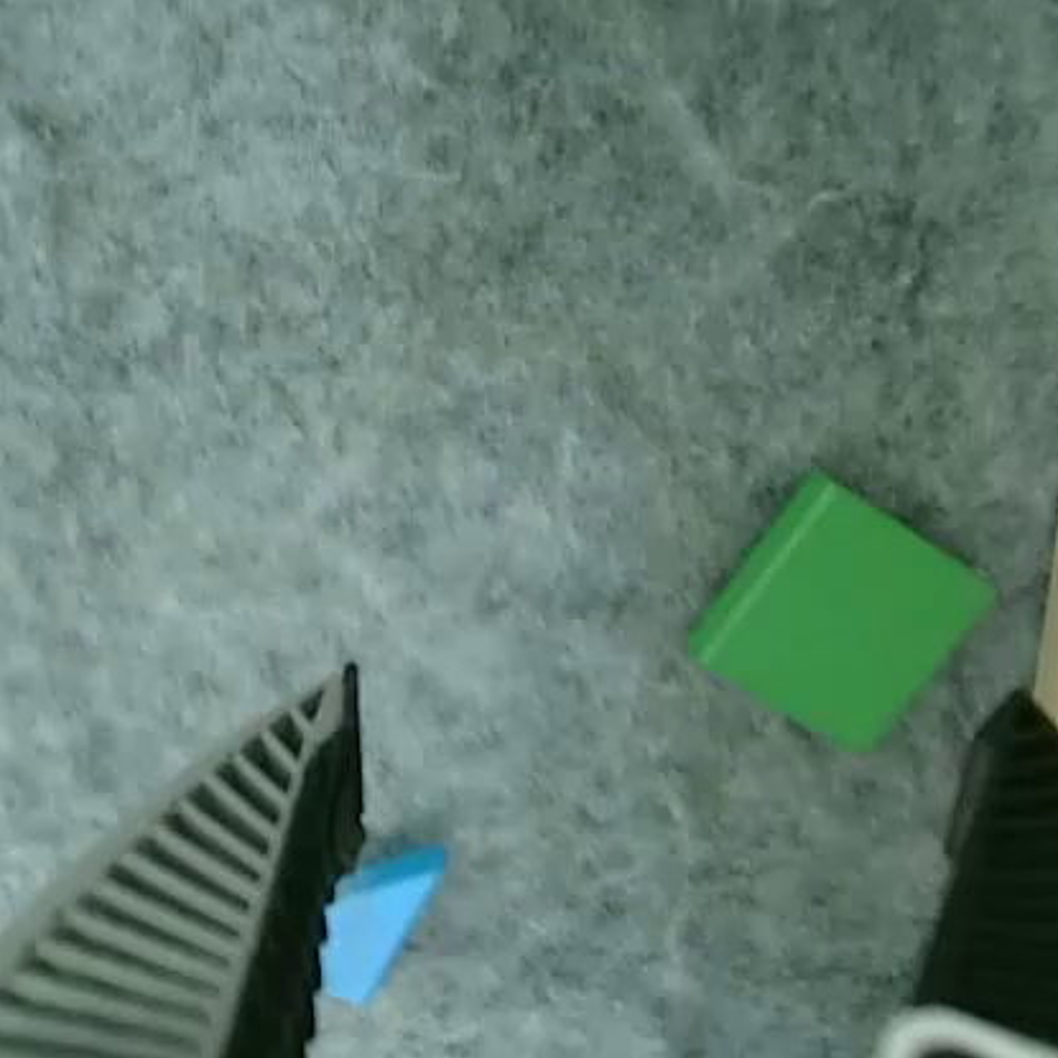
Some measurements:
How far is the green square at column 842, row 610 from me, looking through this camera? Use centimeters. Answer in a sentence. In camera coordinates, the green square at column 842, row 610 has a depth of 17.1 cm.
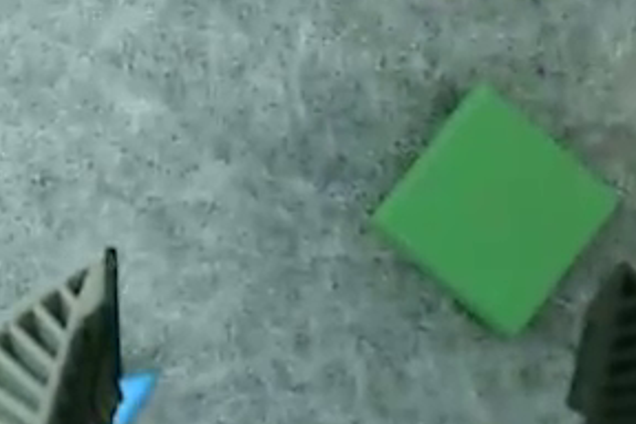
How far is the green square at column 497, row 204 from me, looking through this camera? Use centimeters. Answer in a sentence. In camera coordinates, the green square at column 497, row 204 has a depth of 17.9 cm.
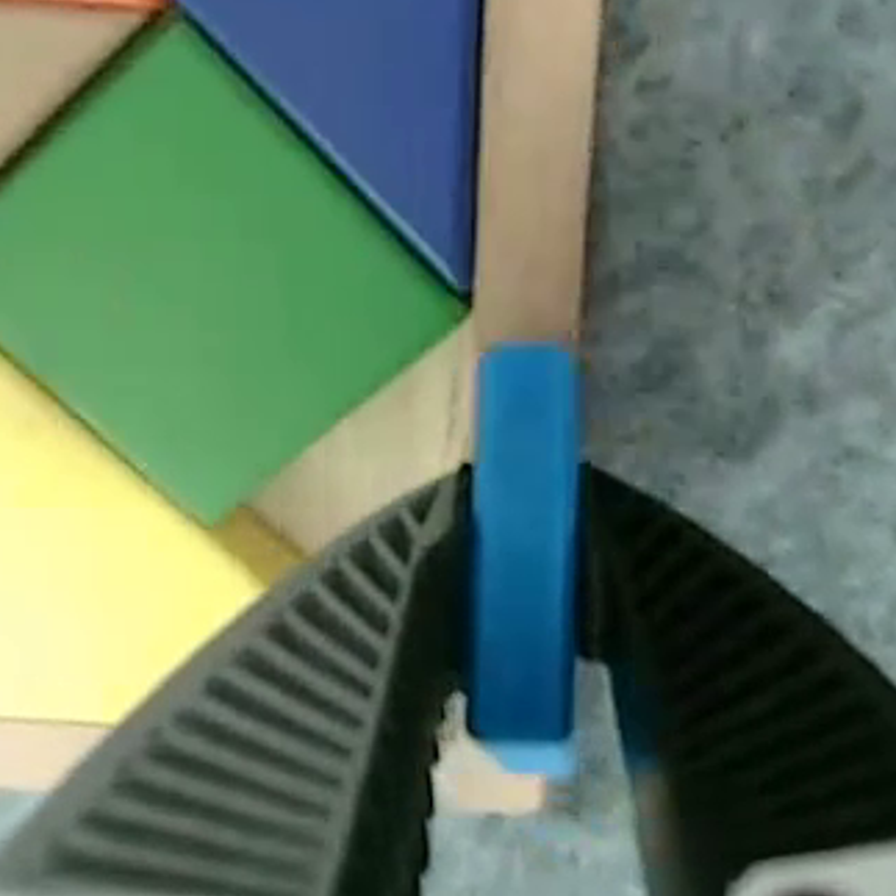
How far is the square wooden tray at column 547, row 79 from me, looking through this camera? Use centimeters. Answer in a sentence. In camera coordinates, the square wooden tray at column 547, row 79 has a depth of 10.6 cm.
